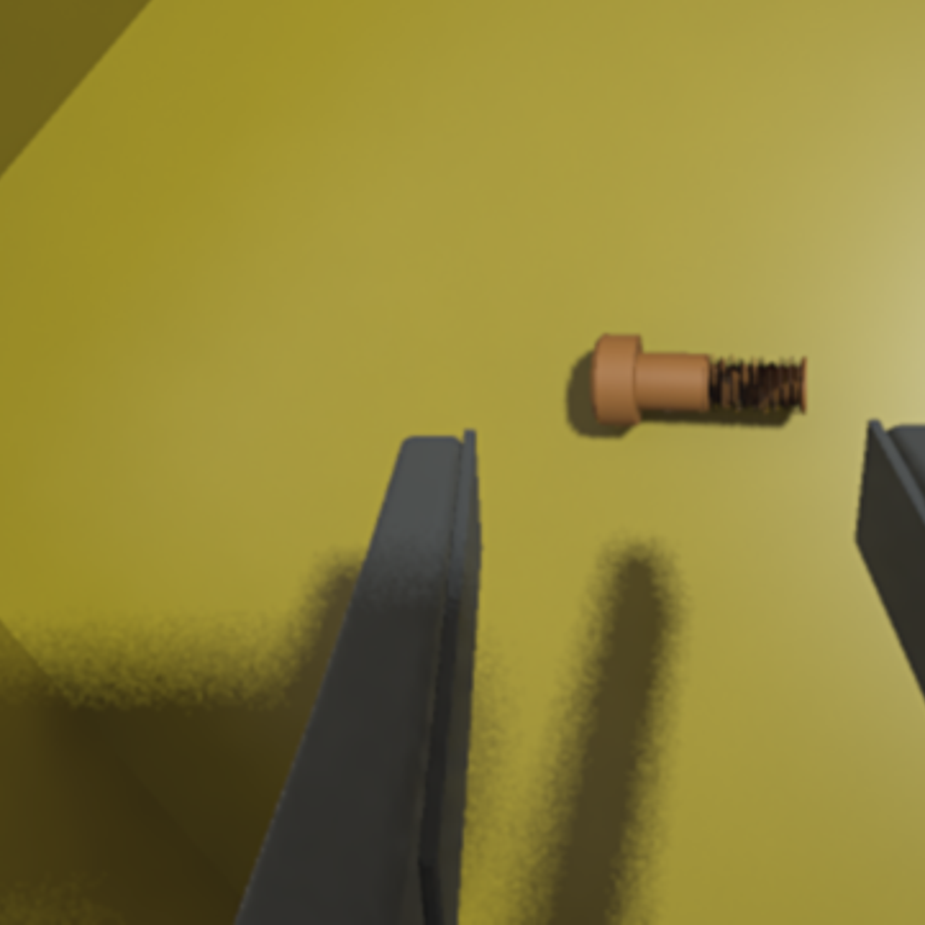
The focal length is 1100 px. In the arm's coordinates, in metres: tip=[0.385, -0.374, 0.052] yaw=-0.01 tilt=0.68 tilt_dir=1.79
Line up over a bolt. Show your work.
Bolt: at (685, 383)
Spot straight below the gripper: (706, 515)
Gap right in the image ≈ -0.001 m
Gap up in the image ≈ 0.016 m
Image right, in the arm's axes = (cos(yaw), sin(yaw)) = (cos(-0.01), sin(-0.01)) = (1.000, -0.010)
Image up, in the arm's axes = (-sin(yaw), cos(yaw)) = (0.010, 1.000)
Move = gap right * image right + gap up * image up = -0.001 * (1.000, -0.010) + 0.016 * (0.010, 1.000) = (-0.001, 0.016) m
Goal = tip + move = (0.385, -0.374) + (-0.001, 0.016) = (0.384, -0.358) m
Length of the move = sqrt((-0.001)^2 + 0.016^2) = 0.016 m
Lined up already (within 0.02 m)? 0.016 < 0.02, so yes
